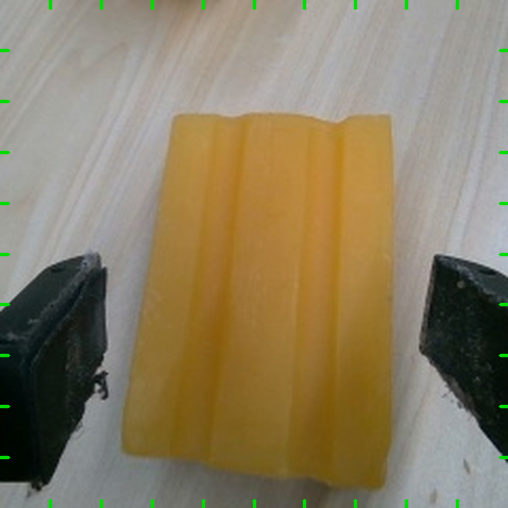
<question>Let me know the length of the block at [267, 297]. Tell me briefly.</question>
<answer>4 in end to end.</answer>
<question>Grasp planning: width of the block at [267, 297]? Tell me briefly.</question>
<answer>Around 3 in, I'd say.</answer>
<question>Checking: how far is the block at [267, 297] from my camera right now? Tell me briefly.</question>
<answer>I'd say 5 in.</answer>
